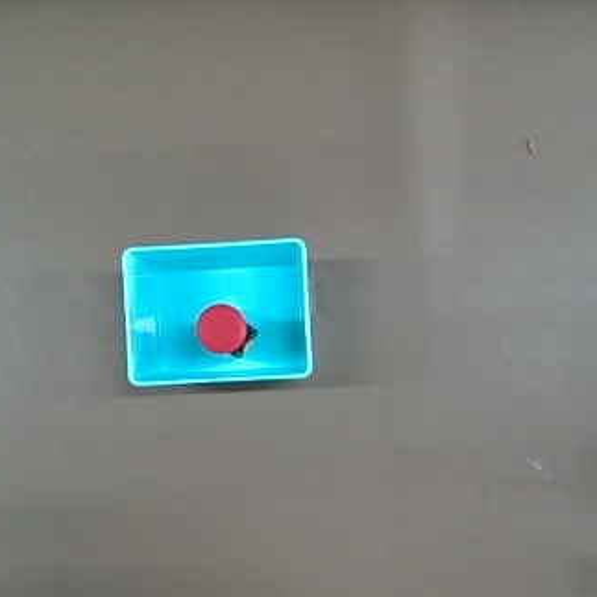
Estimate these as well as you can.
**From this photo, how wide is the red cap located at (220, 329)?**
1.6 inches.

